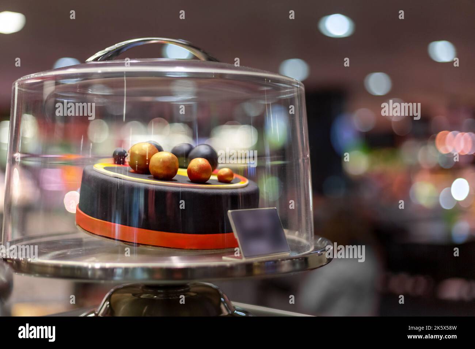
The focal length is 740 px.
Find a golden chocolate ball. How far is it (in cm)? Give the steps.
Position in the image: (141, 156)
Edges: (135, 171), (147, 143)
Span in the image = √((147 − 135)² + (171 − 143)²) = 30 px
Physical span ≈ 3.2 cm
Depth = focal length × physical span / span in the image = 740 × 3.2 / 30 = 78.9 cm
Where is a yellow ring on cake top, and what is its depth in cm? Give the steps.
Position in the image: (168, 183)
Edges: (94, 170), (245, 185)
Span in the image = √((245 − 94)² + (185 − 170)²) = 152 px
Physical span ≈ 15.3 cm
Depth = focal length × physical span / span in the image = 740 × 15.3 / 152 = 74.5 cm
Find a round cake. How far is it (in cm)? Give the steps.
Position in the image: (161, 207)
Edges: (80, 202), (255, 207)
Span in the image = √((255 − 80)² + (207 − 202)²) = 175 px
Physical span ≈ 17.4 cm
Depth = focal length × physical span / span in the image = 740 × 17.4 / 175 = 73.6 cm
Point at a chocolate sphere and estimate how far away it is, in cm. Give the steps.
Position in the image: (204, 154)
Edges: (192, 150), (217, 159)
Span in the image = √((217 − 192)² + (159 − 150)²) = 27 px
Physical span ≈ 2.9 cm
Depth = focal length × physical span / span in the image = 740 × 2.9 / 27 = 79.5 cm
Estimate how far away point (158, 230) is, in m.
0.723
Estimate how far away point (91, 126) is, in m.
0.787
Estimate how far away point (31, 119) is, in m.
0.802
